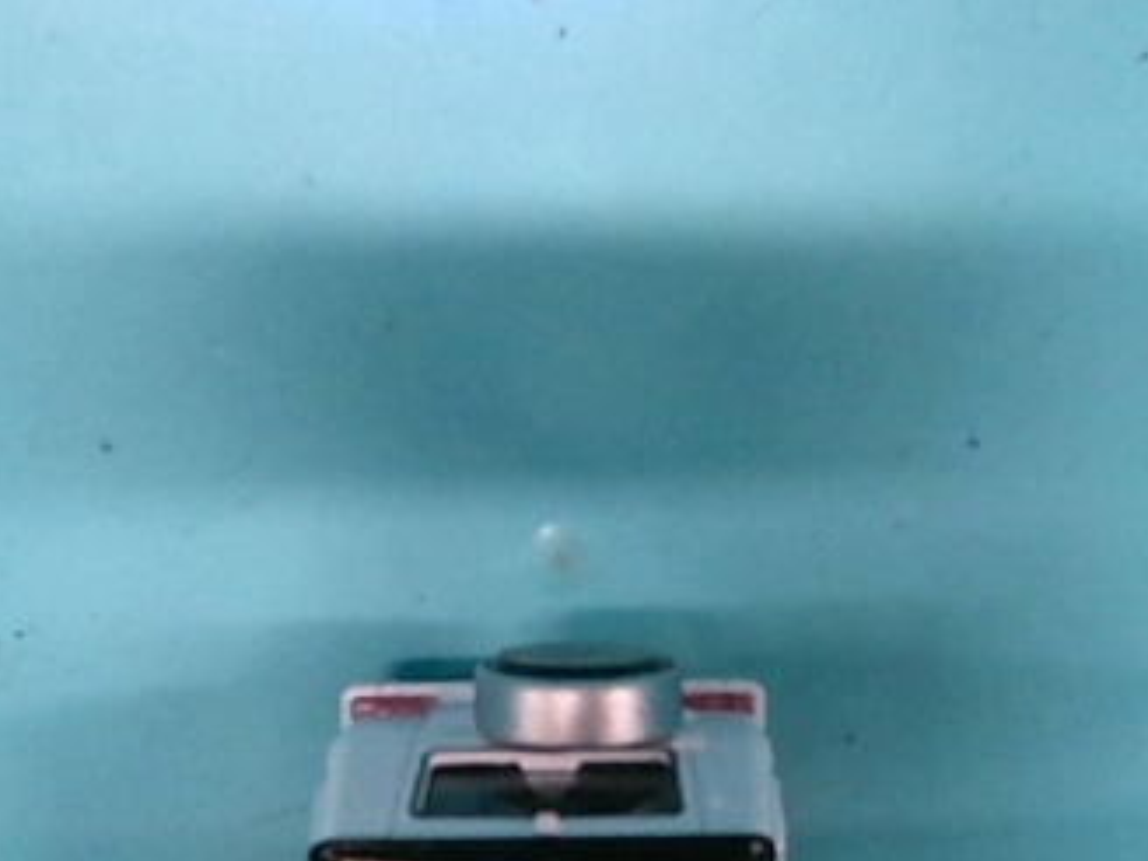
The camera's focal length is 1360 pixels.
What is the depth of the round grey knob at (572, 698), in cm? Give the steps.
Physical span ≈ 2.1 cm
Endpoints: (474, 698), (680, 698)
Span in pixels = 680 - 474 = 206 px
Depth = focal length × physical span / span in pixels = 1360 × 2.1 / 206 = 13.9 cm
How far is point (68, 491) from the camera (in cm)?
15.9
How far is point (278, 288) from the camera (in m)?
0.154
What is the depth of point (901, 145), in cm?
15.5
